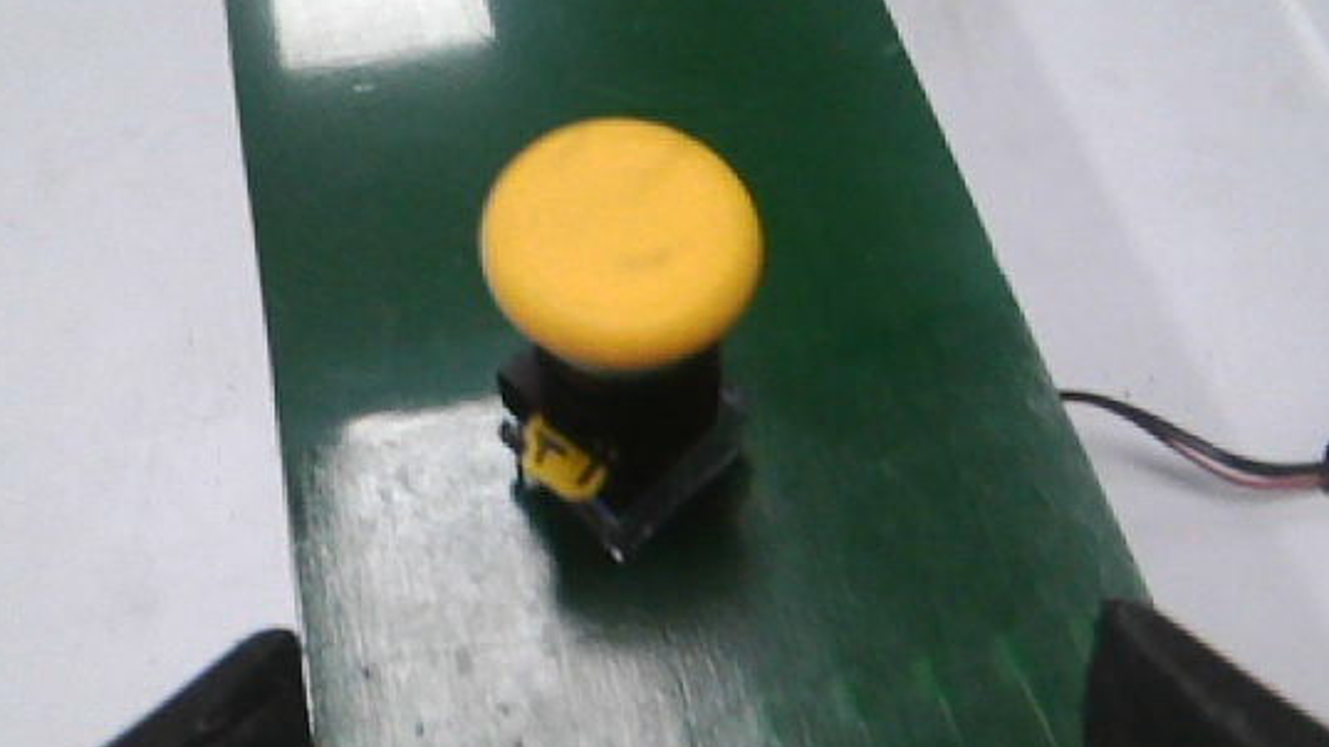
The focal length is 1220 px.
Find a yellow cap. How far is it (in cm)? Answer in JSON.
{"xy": [624, 243], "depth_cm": 15.0}
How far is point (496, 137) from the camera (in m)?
0.26
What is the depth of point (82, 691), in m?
0.27
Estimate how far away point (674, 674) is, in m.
0.21
